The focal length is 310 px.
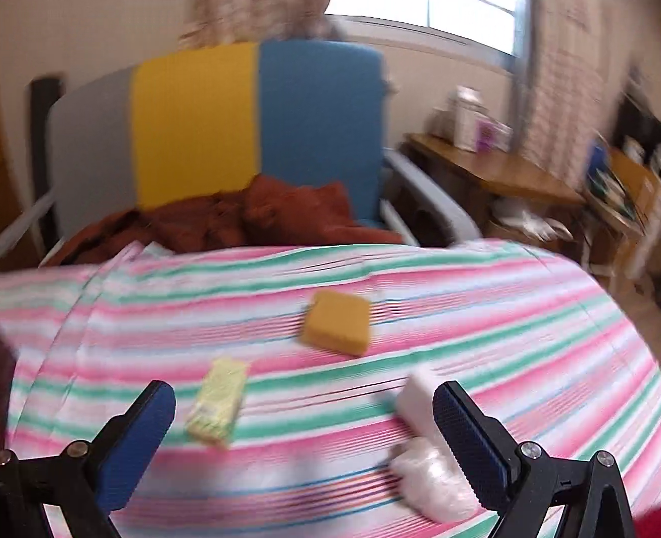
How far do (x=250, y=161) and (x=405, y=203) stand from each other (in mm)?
717

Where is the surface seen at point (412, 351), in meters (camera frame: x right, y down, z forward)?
(0.084, 0.082, 0.300)

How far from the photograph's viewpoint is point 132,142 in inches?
28.86

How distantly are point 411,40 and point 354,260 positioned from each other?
3.665 feet

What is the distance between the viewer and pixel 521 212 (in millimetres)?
831

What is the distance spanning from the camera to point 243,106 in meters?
0.761

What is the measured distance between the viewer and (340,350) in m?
0.290

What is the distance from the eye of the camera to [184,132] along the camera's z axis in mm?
754

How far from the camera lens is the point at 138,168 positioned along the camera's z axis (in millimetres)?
766

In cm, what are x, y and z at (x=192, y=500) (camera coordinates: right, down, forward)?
(-9.8, 16.8, 16.3)

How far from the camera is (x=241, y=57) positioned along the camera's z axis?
2.357 ft

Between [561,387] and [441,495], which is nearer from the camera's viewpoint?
[441,495]

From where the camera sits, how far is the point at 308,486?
0.187 meters

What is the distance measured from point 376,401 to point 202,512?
6.77 inches

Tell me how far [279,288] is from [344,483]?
9.05 inches

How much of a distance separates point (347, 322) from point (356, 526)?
0.585 feet

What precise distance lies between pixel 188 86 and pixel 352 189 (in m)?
0.579

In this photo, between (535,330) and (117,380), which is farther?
(535,330)

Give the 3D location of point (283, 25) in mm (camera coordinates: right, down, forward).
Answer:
(-128, -797, 777)

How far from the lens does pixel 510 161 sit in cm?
100.8

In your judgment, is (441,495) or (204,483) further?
(204,483)

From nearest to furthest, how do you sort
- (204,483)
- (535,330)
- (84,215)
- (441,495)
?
(441,495) < (204,483) < (535,330) < (84,215)

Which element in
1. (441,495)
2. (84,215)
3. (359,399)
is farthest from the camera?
(84,215)
